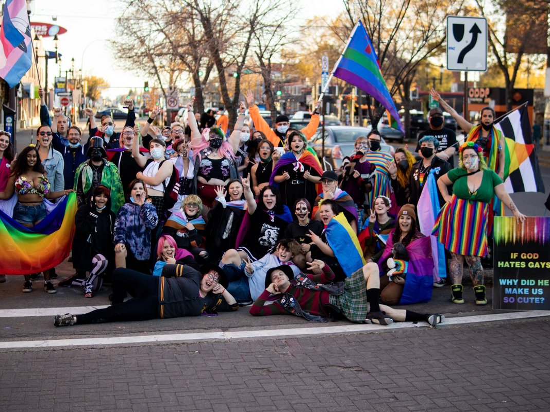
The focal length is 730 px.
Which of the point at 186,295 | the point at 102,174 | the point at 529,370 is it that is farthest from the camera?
the point at 102,174

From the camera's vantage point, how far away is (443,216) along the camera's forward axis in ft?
28.3

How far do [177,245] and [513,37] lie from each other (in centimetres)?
3292

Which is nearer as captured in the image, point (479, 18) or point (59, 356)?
point (59, 356)

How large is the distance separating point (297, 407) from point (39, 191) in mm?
4992

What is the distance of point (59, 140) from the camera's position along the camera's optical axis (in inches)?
400

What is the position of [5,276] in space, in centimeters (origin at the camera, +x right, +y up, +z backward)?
(-357, -94, -967)

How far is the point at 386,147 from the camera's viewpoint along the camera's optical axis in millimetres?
20251

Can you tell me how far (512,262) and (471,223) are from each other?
2.28ft

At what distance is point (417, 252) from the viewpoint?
8.44 metres

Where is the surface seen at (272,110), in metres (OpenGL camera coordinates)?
(-0.08, 3.50, -26.78)

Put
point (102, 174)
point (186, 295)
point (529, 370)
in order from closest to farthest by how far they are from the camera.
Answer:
point (529, 370)
point (186, 295)
point (102, 174)

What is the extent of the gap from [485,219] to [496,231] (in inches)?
18.8

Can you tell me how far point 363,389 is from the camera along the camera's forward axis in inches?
228

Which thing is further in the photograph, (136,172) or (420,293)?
(136,172)

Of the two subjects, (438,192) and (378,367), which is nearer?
(378,367)

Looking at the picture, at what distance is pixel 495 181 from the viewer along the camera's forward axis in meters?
8.39

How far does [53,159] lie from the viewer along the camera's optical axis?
949cm

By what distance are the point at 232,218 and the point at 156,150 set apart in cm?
148

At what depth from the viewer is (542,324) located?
7654mm

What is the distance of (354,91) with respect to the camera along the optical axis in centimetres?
5103

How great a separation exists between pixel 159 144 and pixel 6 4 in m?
3.94

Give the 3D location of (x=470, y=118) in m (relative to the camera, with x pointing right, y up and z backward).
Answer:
(16.65, 7.47, -62.39)
